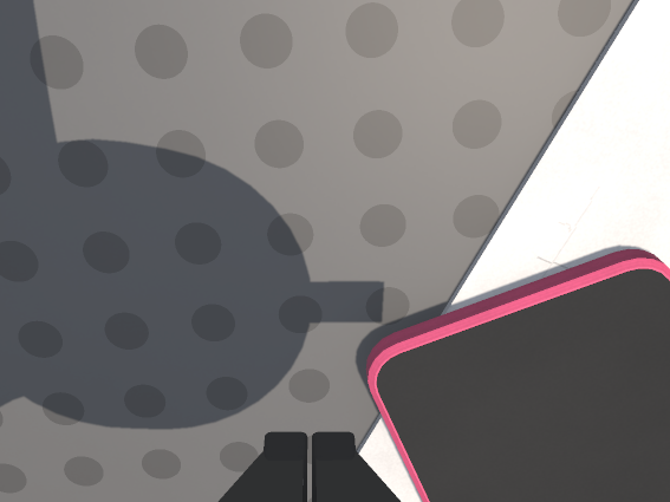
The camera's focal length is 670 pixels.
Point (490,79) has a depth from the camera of 14 centimetres.
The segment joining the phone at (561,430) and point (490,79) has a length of 9 centimetres.
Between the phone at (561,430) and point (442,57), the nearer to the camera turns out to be point (442,57).
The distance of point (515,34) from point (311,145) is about 5 centimetres.
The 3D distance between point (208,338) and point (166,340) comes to 1 centimetre.
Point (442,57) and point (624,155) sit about 5 centimetres from each other.
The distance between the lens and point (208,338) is 17 centimetres.
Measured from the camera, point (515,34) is 14 centimetres away.
